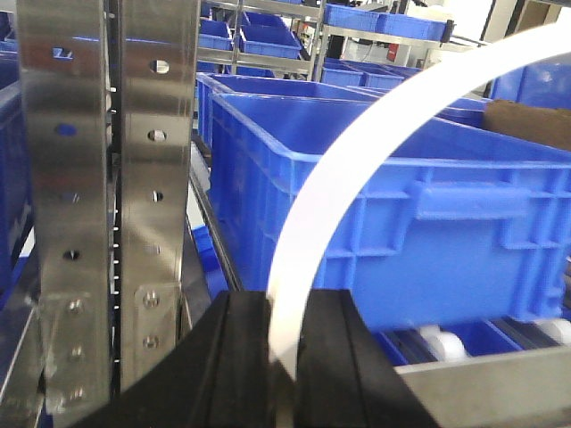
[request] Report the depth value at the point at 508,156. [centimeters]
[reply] 52.5
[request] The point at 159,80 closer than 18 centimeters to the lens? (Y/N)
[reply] N
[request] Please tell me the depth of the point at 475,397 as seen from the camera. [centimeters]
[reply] 34.9
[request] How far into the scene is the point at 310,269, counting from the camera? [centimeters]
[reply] 10.4
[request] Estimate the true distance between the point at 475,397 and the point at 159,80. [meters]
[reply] 0.334
